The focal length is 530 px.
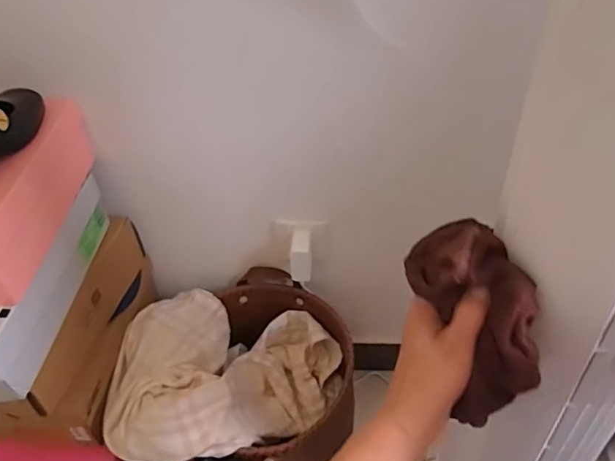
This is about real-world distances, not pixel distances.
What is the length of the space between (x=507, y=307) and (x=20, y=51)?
0.671 metres

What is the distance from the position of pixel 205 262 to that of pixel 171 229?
8.8 centimetres

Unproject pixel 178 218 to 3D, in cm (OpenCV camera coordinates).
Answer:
(-22.4, -2.1, 91.0)

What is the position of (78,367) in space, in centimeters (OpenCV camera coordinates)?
(-32.1, 19.3, 73.7)

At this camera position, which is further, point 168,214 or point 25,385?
point 168,214

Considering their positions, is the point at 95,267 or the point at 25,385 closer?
the point at 25,385

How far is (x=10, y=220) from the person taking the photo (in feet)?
1.872

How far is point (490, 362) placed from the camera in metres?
0.351

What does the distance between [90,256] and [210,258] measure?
235 millimetres

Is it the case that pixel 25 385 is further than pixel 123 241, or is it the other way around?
pixel 123 241

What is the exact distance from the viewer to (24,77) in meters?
0.706

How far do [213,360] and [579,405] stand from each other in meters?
0.556

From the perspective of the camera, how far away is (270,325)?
944 mm

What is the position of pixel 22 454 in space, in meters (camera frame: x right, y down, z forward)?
(-0.428, 0.336, 0.787)

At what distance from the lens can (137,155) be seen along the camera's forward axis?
2.710 ft

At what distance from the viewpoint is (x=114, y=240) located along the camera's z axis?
817mm

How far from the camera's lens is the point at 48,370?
0.696 m

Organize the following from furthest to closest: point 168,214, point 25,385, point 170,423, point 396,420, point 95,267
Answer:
point 168,214, point 95,267, point 170,423, point 25,385, point 396,420

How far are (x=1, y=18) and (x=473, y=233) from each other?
639 millimetres

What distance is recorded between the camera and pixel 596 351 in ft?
1.194

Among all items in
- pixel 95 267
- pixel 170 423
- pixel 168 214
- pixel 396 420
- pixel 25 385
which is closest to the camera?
pixel 396 420

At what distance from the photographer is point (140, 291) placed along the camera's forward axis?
2.916ft

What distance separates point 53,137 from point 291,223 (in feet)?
1.189
